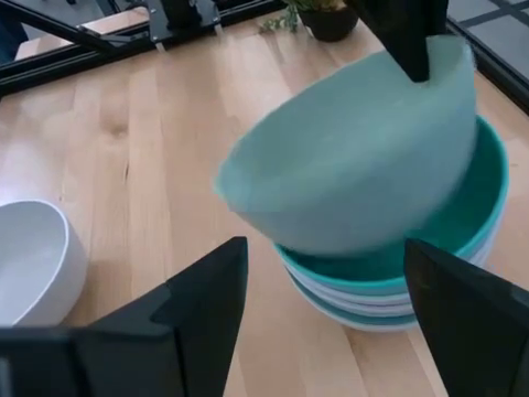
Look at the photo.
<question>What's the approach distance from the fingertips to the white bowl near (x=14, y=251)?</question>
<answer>22.4 cm</answer>
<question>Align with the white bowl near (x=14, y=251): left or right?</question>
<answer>left</answer>
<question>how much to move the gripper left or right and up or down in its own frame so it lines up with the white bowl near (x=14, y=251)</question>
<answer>30.2 cm left and 12.5 cm down</answer>
